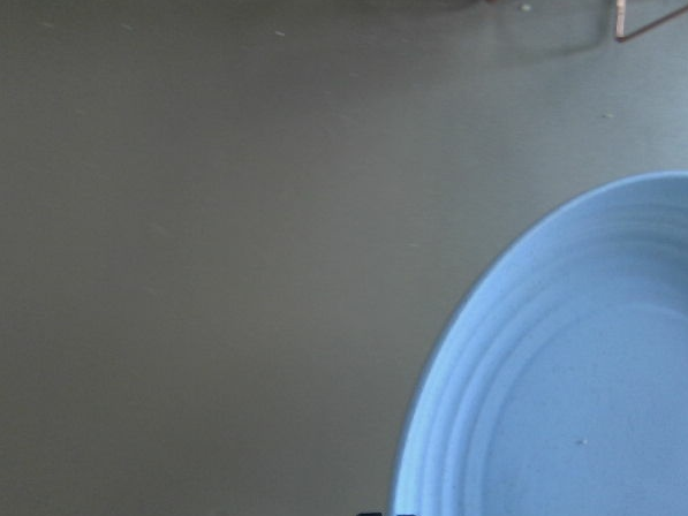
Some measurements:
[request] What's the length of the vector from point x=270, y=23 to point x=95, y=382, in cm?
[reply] 18.3 centimetres
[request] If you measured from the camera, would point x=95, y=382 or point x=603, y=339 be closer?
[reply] point x=603, y=339
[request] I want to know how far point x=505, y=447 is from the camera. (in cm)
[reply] 17.9 centimetres
